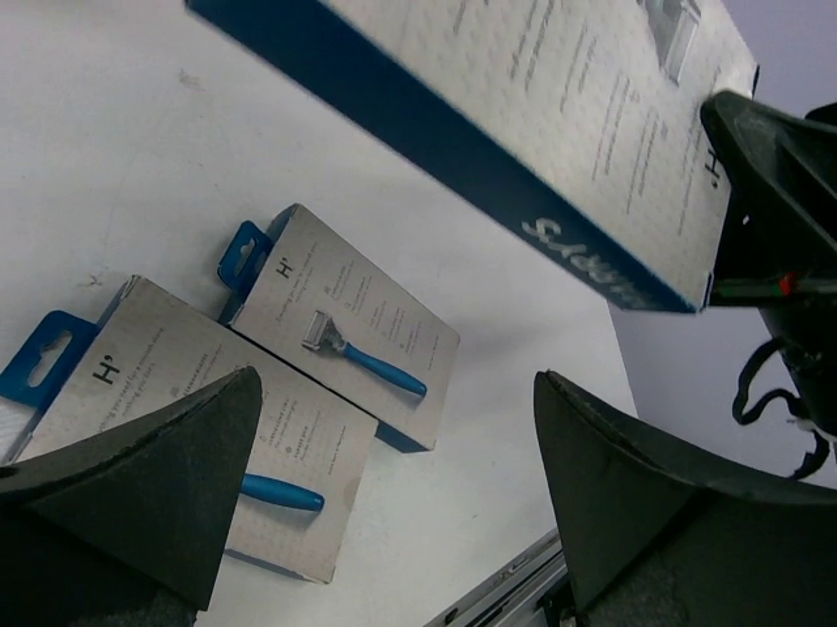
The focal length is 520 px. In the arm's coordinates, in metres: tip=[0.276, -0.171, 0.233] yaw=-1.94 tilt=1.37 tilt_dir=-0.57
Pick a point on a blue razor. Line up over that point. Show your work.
Blue razor: at (323, 336)
Going straight down, the gripper lands at: (143, 451)
Error right in the image ≈ 0.091 m
Error up in the image ≈ 0.088 m
Image right, in the arm's axes = (cos(yaw), sin(yaw)) = (cos(-1.94), sin(-1.94)) = (-0.361, -0.933)
Image up, in the arm's axes = (-sin(yaw), cos(yaw)) = (0.933, -0.361)
Move = error right · image right + error up · image up = 0.091 · (-0.361, -0.933) + 0.088 · (0.933, -0.361) = (0.049, -0.117) m
Target = tip + move = (0.276, -0.171) + (0.049, -0.117) = (0.325, -0.288) m
Length of the move = √(0.049² + (-0.117)²) = 0.127 m
Lined up already (within 0.02 m)? 0.127 ≥ 0.02, so no
